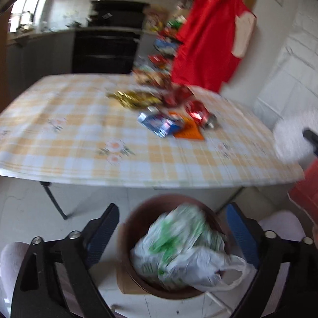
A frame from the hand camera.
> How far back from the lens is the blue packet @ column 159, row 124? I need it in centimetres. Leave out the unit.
35.8
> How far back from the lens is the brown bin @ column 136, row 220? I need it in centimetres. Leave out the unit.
32.4
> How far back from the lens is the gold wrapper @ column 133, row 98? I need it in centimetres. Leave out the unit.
41.8
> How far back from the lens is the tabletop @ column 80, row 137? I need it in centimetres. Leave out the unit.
28.7
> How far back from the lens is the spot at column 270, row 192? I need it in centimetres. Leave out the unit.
91.1
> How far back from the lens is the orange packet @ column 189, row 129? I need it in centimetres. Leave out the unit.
38.0
